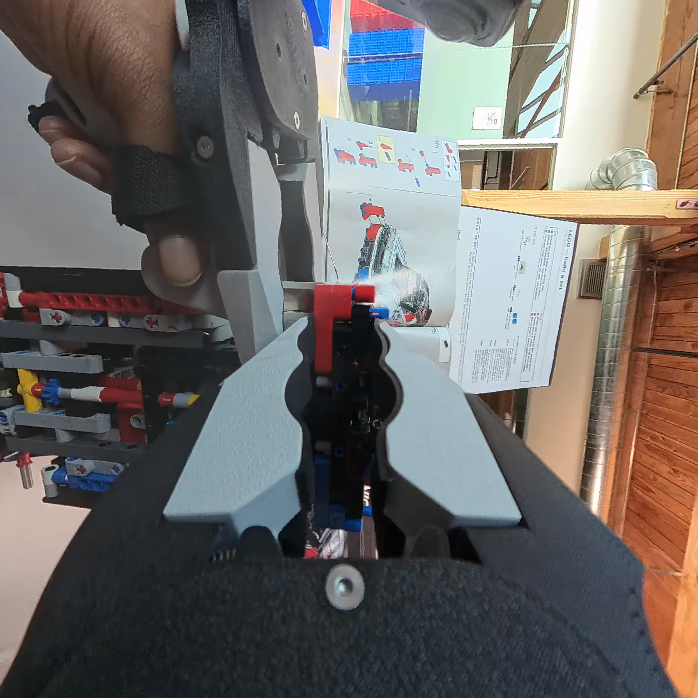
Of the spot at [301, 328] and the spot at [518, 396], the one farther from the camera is the spot at [518, 396].
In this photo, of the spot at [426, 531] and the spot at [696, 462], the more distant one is the spot at [696, 462].
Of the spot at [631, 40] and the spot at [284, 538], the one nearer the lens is the spot at [284, 538].
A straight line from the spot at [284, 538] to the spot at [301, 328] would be 7.5 cm long.
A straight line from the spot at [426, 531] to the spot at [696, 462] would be 411.5 cm long.
